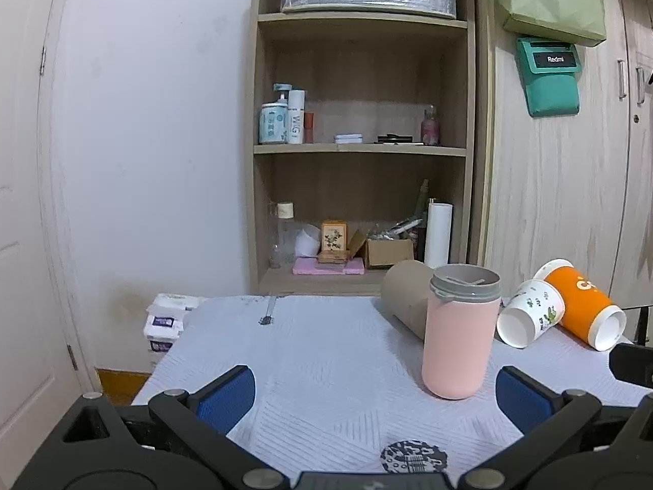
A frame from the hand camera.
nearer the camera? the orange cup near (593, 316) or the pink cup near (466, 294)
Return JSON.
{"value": "pink cup"}

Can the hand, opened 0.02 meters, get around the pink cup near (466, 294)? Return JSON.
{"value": false}

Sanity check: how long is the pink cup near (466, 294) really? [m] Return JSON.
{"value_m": 0.124}

